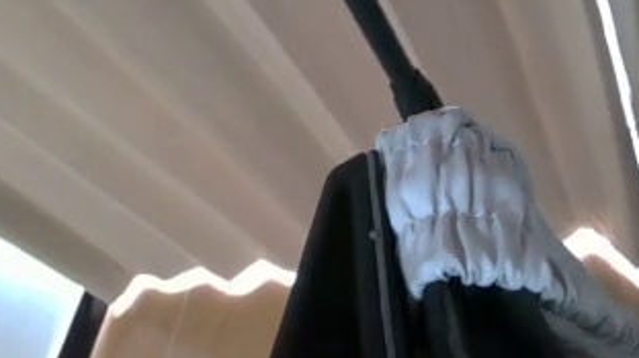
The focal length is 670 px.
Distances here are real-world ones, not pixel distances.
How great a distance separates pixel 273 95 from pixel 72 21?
0.277m

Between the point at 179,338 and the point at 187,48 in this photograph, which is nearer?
the point at 187,48

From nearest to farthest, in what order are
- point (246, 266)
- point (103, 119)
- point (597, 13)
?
point (597, 13) → point (103, 119) → point (246, 266)

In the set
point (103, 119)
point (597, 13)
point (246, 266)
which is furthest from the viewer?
point (246, 266)

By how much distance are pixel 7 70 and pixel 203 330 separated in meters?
0.833

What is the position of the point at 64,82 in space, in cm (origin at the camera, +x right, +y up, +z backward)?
(-37.9, 14.2, -100.9)

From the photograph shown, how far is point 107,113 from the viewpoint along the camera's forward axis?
3.444ft

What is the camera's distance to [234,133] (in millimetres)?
1028

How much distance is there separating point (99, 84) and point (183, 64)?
16.3 cm

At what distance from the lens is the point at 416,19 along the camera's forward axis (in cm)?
75.3

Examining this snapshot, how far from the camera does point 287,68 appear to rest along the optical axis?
0.874 m

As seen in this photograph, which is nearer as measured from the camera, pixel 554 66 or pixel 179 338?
pixel 554 66

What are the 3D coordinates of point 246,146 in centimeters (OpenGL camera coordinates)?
(-11.2, 5.0, -104.8)

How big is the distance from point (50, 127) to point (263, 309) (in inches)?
26.93

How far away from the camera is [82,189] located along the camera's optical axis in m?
1.296

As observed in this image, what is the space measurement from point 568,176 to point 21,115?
0.868 metres

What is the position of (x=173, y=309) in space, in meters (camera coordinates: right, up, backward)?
(-0.376, -0.340, -1.714)

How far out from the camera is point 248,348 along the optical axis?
5.077 feet

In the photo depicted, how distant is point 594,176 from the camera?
887mm

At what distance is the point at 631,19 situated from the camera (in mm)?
672

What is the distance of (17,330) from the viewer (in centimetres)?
160.1

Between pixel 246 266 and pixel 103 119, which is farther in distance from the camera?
pixel 246 266

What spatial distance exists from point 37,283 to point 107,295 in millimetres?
199
